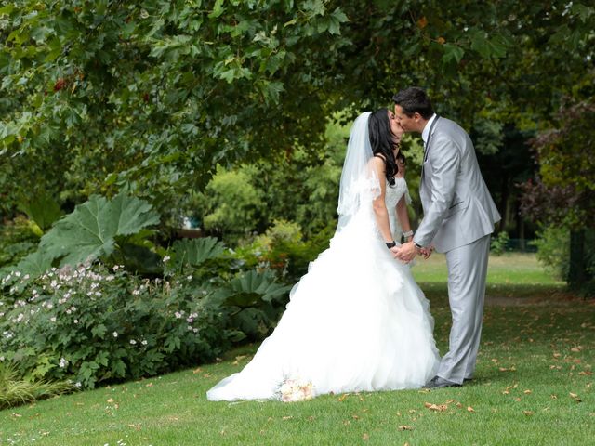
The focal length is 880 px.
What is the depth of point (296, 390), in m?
6.71
